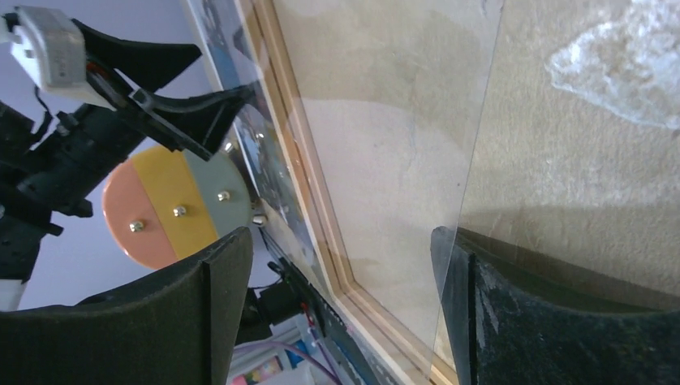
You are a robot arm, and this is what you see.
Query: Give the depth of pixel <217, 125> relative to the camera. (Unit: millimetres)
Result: about 354 mm
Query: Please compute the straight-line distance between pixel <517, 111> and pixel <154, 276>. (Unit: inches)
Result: about 4.2 in
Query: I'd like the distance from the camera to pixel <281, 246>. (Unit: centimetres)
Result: about 64.9 cm
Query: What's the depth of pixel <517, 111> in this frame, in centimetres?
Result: about 9.8 cm
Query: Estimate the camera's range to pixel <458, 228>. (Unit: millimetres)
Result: about 143 mm
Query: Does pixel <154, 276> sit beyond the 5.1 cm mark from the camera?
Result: yes
